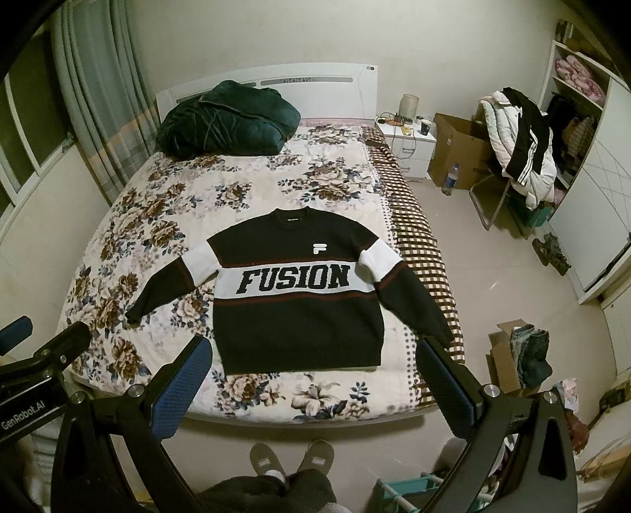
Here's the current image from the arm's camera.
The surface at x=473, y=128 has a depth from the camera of 1.666 m.
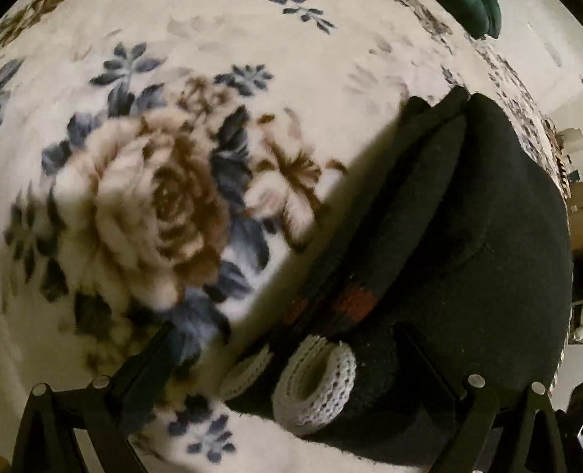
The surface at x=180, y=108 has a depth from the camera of 0.121 m.
